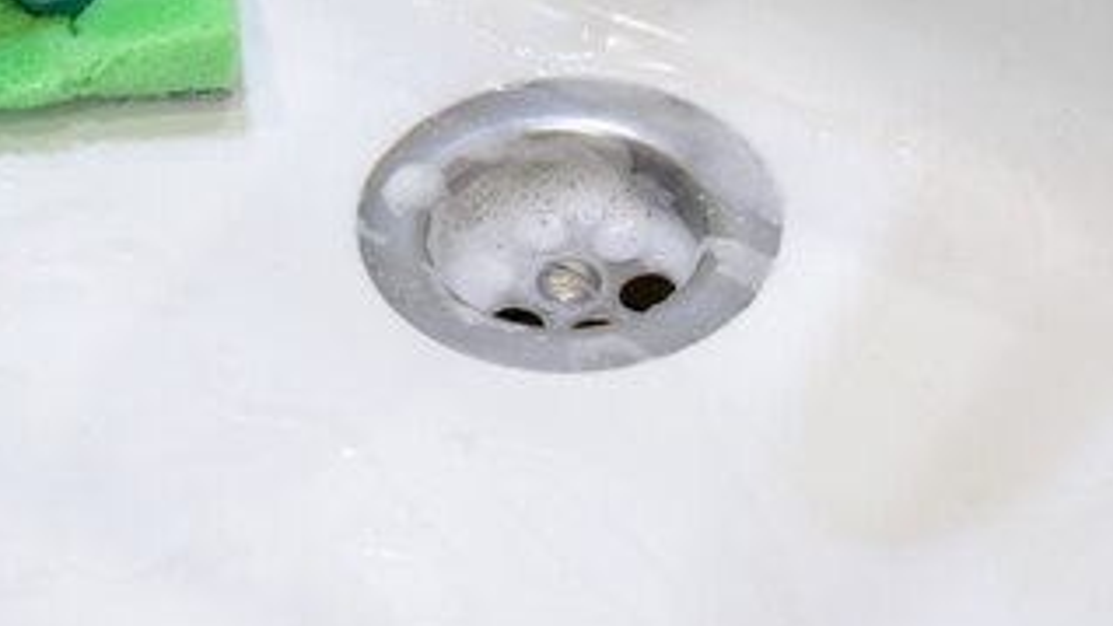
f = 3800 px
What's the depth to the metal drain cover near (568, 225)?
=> 63.5 centimetres
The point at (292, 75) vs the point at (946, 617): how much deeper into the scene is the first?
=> 9.8 centimetres
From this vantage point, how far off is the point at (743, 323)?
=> 61.2 centimetres
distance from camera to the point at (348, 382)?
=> 60.9 centimetres
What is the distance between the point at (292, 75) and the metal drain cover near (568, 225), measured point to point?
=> 5.9 centimetres
